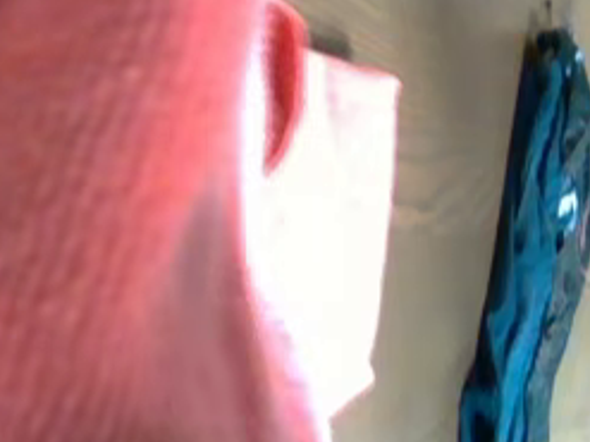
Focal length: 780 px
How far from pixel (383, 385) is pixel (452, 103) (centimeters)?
21.6 cm
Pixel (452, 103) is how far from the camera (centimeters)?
60.1 cm
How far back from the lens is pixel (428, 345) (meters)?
0.617 m
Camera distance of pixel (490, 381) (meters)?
0.744 m
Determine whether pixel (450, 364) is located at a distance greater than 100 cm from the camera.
no
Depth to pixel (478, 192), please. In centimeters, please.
69.8 cm
